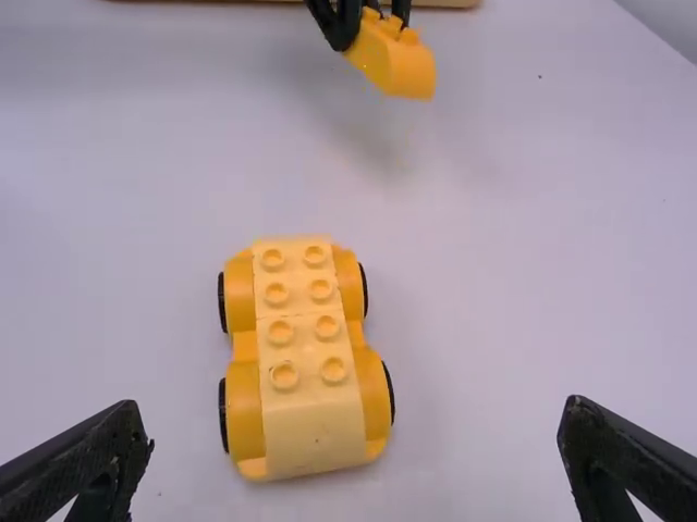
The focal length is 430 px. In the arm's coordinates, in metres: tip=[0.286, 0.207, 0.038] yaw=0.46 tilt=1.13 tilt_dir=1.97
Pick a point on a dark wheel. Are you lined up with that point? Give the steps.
Dark wheel: at (221, 386)
Going straight down, the gripper lands at: (328, 492)
Gap right in the picture ≈ -0.040 m
Gap up in the picture ≈ 0.029 m
Picture right, in the arm's axes = (cos(yaw), sin(yaw)) = (cos(0.46), sin(0.46)) = (0.896, 0.444)
Picture up, in the arm's axes = (-sin(yaw), cos(yaw)) = (-0.444, 0.896)
Move = gap right × picture right + gap up × picture up = -0.040 × (0.896, 0.444) + 0.029 × (-0.444, 0.896) = (-0.049, 0.008) m
Goal = tip + move = (0.286, 0.207) + (-0.049, 0.008) = (0.237, 0.215) m
Length of the move = √((-0.049)² + 0.008²) = 0.050 m
Lined up (within 0.02 m)? 0.050 ≥ 0.02, so no
